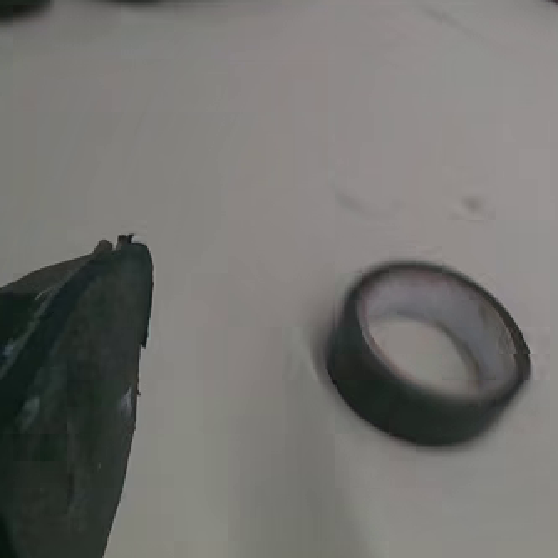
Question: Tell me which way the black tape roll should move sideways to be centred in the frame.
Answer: Left

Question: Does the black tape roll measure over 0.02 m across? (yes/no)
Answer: Yes

